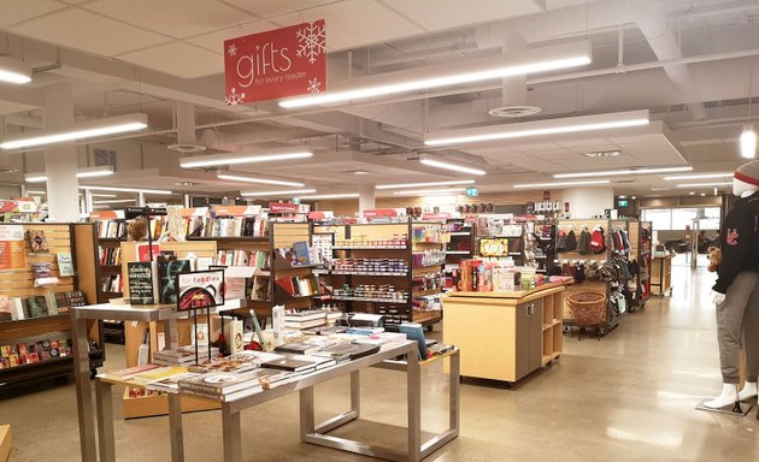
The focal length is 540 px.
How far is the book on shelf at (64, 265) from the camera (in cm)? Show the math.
Endpoints: (63, 251), (67, 276)
Physical size ~ 30.7 cm
Size in pixels = sqrt((67 - 63)**2 + (276 - 251)**2) = 25 px
Distance = focal length * physical size / size in pixels = 540 * 30.7 / 25 = 663.1 cm
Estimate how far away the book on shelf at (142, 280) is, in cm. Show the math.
Endpoints: (140, 261), (141, 305)
Physical size ~ 24.8 cm
Size in pixels = sqrt((141 - 140)**2 + (305 - 261)**2) = 44 px
Distance = focal length * physical size / size in pixels = 540 * 24.8 / 44 = 304.4 cm
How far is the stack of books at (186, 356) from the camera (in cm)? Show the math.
Endpoints: (153, 358), (220, 352)
Physical size ~ 39.7 cm
Size in pixels = sqrt((220 - 153)**2 + (358 - 352)**2) = 67 px
Distance = focal length * physical size / size in pixels = 540 * 39.7 / 67 = 320.0 cm
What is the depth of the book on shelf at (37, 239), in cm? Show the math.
Endpoints: (36, 229), (36, 253)
Physical size ~ 27.2 cm
Size in pixels = 253 - 229 = 24 px
Distance = focal length * physical size / size in pixels = 540 * 27.2 / 24 = 612.0 cm
